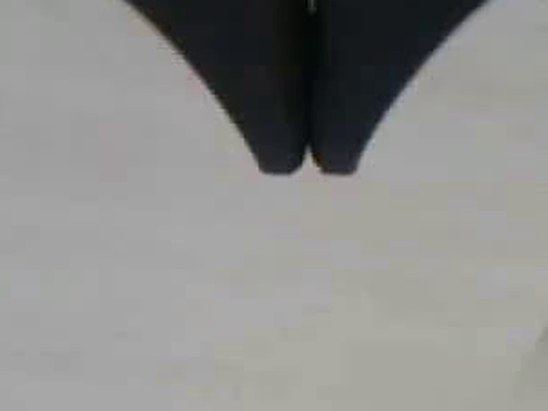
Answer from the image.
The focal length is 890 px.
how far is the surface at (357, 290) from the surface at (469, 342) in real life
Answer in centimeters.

7.2 cm

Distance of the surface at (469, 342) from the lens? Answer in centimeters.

46.2 cm

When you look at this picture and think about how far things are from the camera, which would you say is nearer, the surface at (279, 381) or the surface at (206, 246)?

the surface at (206, 246)

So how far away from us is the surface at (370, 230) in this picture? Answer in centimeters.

40.5 cm

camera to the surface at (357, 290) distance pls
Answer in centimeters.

43.9 cm

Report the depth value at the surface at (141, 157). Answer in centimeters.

38.8 cm

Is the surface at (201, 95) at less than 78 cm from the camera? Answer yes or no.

yes

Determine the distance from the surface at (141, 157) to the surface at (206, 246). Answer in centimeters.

6.0 cm

